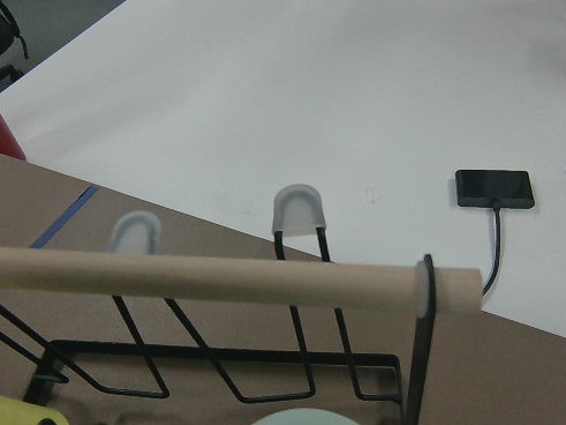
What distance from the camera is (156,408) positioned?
0.32 meters

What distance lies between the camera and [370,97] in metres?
0.69

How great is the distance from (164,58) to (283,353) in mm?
606

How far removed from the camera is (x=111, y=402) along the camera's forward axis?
323 mm

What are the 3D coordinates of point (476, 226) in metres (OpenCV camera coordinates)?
(0.190, 0.014, 0.525)

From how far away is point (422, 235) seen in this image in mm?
524

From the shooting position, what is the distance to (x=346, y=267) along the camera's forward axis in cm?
16.0

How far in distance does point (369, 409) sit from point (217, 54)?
0.63 metres

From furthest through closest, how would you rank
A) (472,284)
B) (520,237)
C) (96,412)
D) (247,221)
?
(247,221), (520,237), (96,412), (472,284)

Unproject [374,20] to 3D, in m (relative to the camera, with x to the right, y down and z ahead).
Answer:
(0.139, -0.294, 0.833)

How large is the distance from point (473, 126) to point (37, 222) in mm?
481

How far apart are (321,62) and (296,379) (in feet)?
1.78

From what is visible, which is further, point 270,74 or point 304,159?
point 270,74

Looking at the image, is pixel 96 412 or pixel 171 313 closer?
pixel 96 412

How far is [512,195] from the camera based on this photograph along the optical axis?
1.760ft

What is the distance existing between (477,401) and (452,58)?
555mm

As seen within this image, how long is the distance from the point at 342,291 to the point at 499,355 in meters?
0.21

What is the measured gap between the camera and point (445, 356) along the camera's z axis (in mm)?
321

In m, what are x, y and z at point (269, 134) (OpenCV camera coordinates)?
(-0.017, -0.095, 0.661)

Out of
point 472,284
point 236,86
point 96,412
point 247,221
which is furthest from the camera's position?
point 236,86

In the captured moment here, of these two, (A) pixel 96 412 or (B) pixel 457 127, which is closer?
(A) pixel 96 412

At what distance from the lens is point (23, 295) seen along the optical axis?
39.4 centimetres

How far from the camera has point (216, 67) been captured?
0.78m
